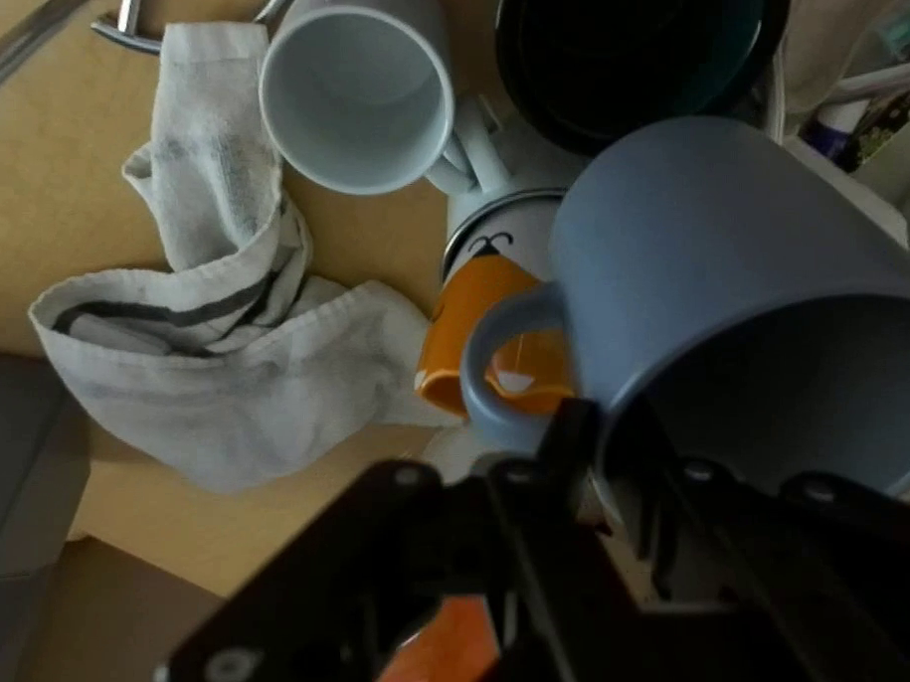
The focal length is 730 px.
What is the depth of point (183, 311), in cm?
41.1
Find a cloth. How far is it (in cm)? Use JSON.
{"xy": [264, 388], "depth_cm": 44.9}
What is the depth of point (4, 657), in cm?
41.8
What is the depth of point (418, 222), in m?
0.417
